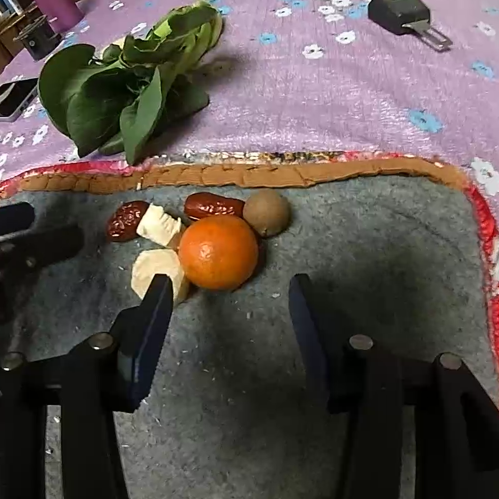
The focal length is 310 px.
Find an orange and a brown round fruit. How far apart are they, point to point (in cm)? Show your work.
Orange: pixel (219, 247), depth ≈ 12.5 cm
Brown round fruit: pixel (267, 210), depth ≈ 13.8 cm
Difference across the image ≈ 2.5 cm
Depth difference = 13.8 − 12.5 = 1.3 cm
Distance = √(difference across the image² + depth difference²) = √(2.5² + 1.3²) = 2.8 cm
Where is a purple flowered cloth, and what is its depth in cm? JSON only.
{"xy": [298, 72], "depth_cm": 21.6}
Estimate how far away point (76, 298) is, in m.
0.164
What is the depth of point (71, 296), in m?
0.165
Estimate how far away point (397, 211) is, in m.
0.135
